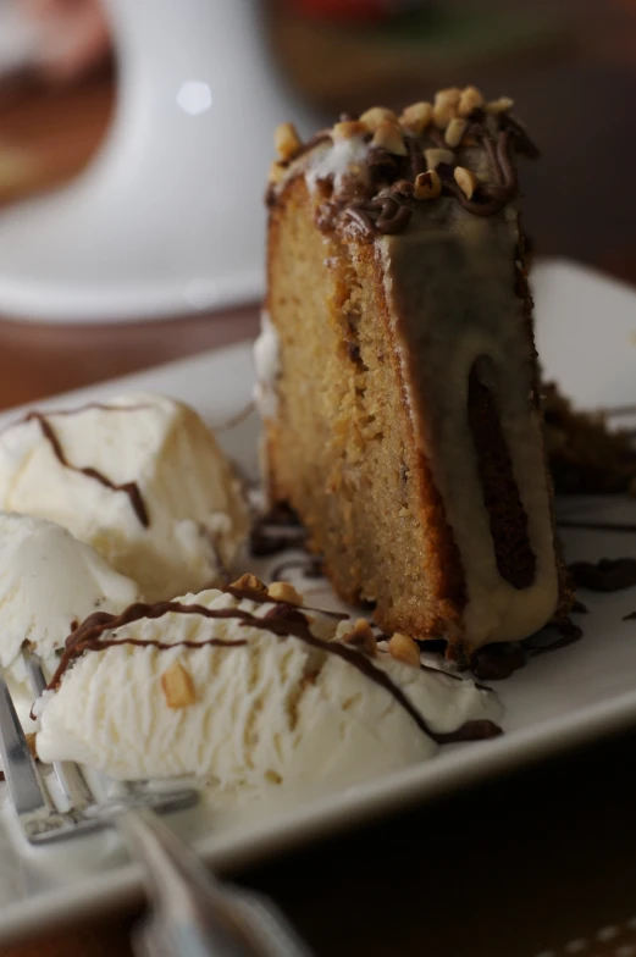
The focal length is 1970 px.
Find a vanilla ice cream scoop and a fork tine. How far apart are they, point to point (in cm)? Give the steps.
Vanilla ice cream scoop: pixel (249, 696), depth ≈ 31.6 cm
Fork tine: pixel (59, 767), depth ≈ 31.7 cm
Offset in the image plane ≈ 3.3 cm
Depth offset = 31.7 − 31.6 = 0.1 cm
Total distance = √(offset in the image plane² + depth offset²) = √(3.3² + 0.1²) = 3.3 cm
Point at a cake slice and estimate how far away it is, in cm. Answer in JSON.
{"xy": [413, 370], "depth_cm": 33.1}
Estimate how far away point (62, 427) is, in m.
0.41
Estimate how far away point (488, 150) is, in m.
0.35
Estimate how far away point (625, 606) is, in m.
0.35
